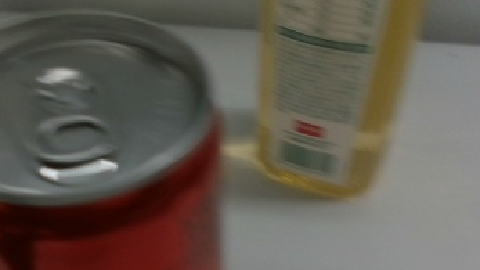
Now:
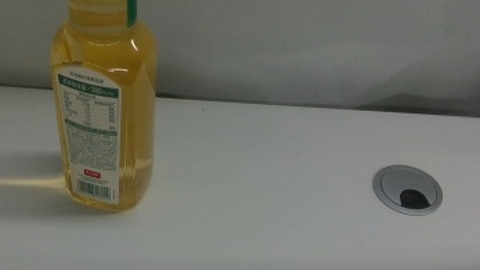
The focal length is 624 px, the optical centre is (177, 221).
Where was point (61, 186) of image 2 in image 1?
[248, 156]
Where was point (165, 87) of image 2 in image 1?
hidden
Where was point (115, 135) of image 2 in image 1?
[367, 51]
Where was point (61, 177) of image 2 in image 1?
[249, 143]
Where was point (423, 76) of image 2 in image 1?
out of view
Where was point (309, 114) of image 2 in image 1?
out of view
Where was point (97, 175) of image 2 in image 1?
[318, 131]
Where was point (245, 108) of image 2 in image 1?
out of view
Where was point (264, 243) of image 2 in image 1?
out of view
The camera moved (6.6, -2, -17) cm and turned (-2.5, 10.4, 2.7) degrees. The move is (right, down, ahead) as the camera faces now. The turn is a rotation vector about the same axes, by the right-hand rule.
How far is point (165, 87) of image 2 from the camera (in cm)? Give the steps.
Match in image 1: hidden, so can't triangulate
Depth by eye ≈ 58.7 cm
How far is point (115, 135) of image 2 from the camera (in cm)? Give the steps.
Match in image 1: (367, 51)
Lens distortion: small
With the camera's turn undone = (367, 51) rotated by (2.5, -10.4, -2.7) degrees = (242, 22)
Shift in x = 242 - 115 = 127 px
Pixels from centre = 242 - 177 = 65 px
Depth = (focal length · move right - pixels from centre · move ahead) / shift = (624 · 6.6 - 65 · (-17)) / 127 = (4118.4 - (-1105)) / 127 = 5223.4 / 127 = 41.1 cm
